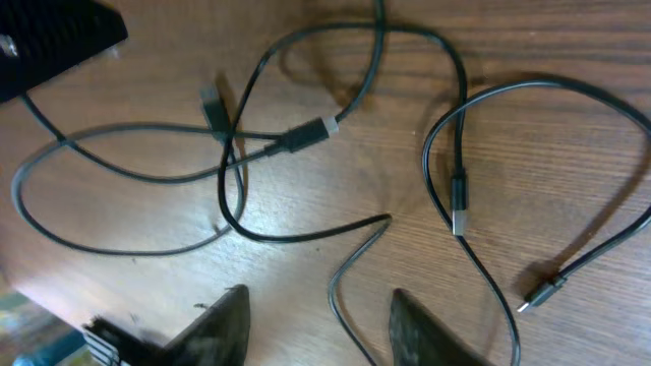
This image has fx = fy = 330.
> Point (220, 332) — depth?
0.066 metres
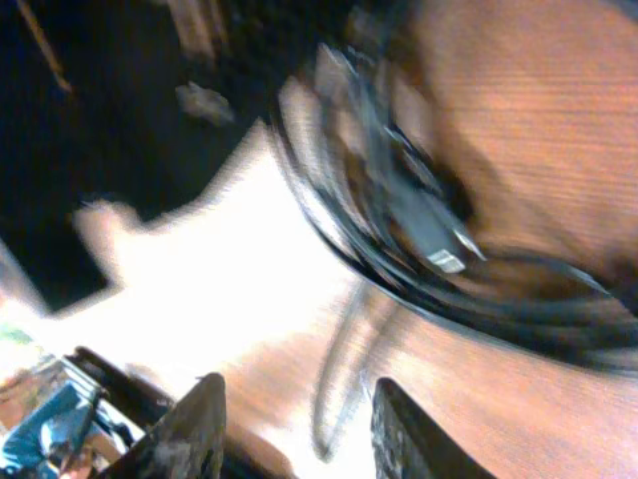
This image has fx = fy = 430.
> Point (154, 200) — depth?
0.089 metres
